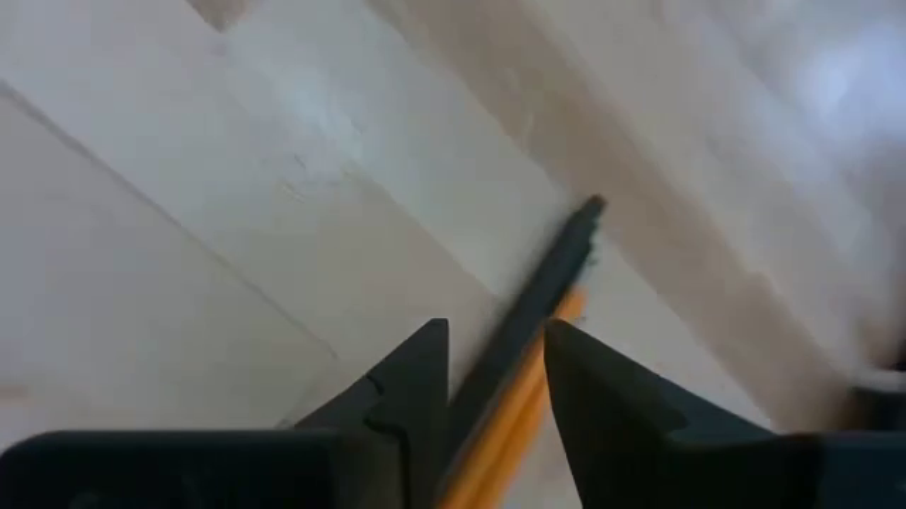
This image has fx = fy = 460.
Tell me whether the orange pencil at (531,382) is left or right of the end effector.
Confirmed: right.

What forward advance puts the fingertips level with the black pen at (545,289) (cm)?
Approx. 4.2 centimeters.

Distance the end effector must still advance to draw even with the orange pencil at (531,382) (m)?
About 0.025 meters, forward only.

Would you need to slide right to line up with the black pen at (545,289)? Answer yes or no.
yes

